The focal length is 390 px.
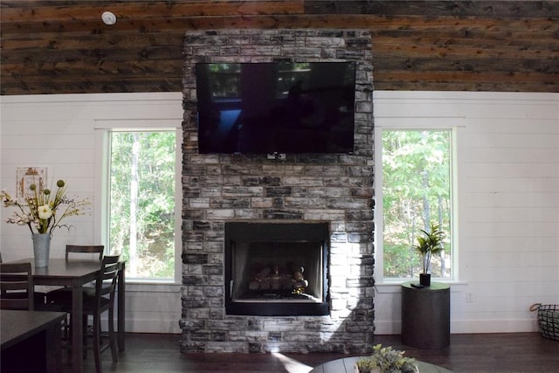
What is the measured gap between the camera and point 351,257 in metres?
3.79

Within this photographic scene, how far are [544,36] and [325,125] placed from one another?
2447mm

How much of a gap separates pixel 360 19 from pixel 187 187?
2353 mm

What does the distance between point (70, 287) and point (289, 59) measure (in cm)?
287

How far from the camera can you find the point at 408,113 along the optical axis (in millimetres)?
4391

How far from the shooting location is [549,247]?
440 centimetres

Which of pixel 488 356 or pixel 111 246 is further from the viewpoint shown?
pixel 111 246

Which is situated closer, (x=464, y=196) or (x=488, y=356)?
(x=488, y=356)

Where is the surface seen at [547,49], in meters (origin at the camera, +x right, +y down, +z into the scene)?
(2.78, -1.42, 4.07)

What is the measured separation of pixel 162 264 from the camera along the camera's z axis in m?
4.52

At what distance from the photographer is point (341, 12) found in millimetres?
3785

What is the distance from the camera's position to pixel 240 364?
11.4 feet

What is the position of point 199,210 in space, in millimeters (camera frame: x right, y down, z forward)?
(-783, 240, 3848)

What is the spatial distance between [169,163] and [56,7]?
6.15 feet

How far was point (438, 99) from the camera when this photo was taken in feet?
14.4

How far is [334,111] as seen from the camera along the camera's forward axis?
371 centimetres

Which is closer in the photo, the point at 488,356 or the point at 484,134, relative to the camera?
the point at 488,356

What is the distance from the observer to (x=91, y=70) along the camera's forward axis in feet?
14.0

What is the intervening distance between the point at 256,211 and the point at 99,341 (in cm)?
174

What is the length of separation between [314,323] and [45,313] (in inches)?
99.5

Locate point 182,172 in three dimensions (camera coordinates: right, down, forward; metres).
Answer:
(-0.95, -0.14, 3.88)
